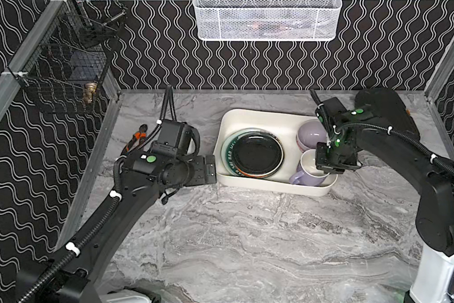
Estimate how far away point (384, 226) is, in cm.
91.2
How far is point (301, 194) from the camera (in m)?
0.968
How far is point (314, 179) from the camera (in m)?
0.874
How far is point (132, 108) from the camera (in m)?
1.178
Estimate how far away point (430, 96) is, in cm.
124.7
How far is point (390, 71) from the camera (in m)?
1.204
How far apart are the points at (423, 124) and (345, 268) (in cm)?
58.7
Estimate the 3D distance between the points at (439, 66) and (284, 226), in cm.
79.0
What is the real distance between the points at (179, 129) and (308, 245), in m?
0.485
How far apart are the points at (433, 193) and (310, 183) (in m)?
0.439
